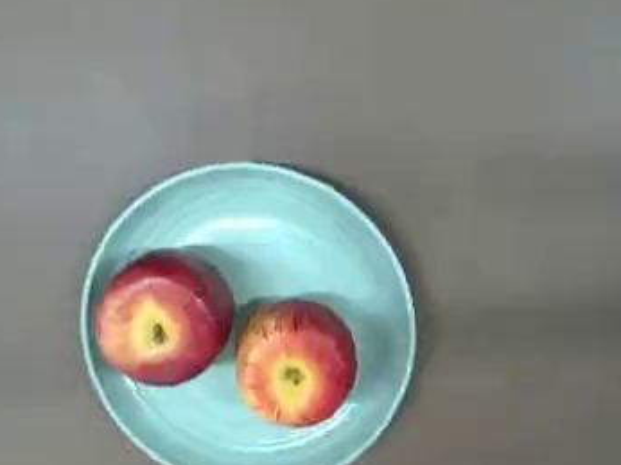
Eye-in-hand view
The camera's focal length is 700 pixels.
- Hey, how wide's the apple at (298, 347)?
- 6.4 centimeters.
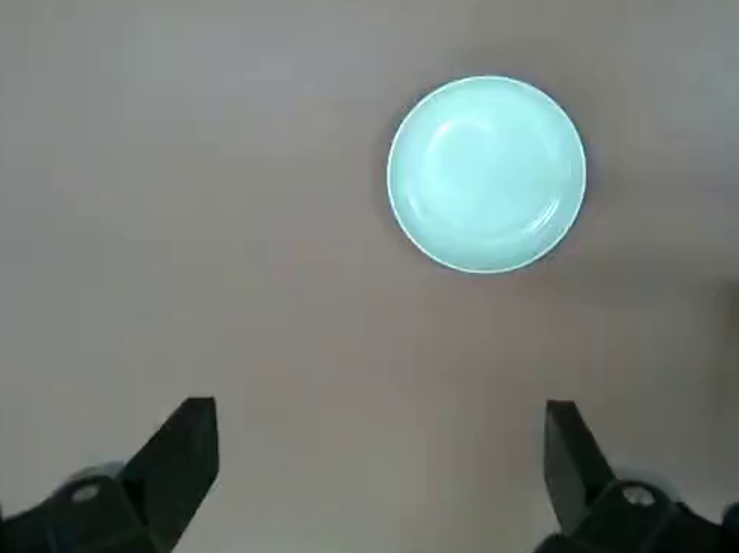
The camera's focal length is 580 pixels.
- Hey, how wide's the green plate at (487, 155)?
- 20.1 centimeters.
